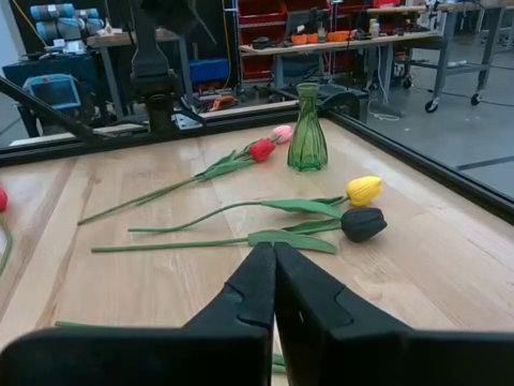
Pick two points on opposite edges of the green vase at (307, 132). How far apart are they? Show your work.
Real size ≈ 13.0 cm
Opposite edges: (307, 83), (307, 169)
Apparent size = 169 − 83 = 86 px
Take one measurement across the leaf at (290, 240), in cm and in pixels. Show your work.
Real size ≈ 9.0 cm
Opposite edges: (249, 236), (331, 244)
Apparent size = √((331 − 249)² + (244 − 236)²) = 82 px
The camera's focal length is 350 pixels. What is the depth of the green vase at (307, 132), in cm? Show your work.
Depth = focal length × real size / apparent size = 350 × 13.0 / 86 = 52.9 cm
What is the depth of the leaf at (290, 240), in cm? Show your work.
Depth = focal length × real size / apparent size = 350 × 9.0 / 82 = 38.4 cm
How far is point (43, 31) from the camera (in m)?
2.34
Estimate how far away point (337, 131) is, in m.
0.70
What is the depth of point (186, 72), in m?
2.76
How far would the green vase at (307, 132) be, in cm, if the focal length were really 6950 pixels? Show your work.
Depth = focal length × real size / apparent size = 6950 × 13.0 / 86 = 1050.6 cm
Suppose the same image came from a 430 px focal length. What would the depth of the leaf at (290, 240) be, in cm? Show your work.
Depth = focal length × real size / apparent size = 430 × 9.0 / 82 = 47.2 cm
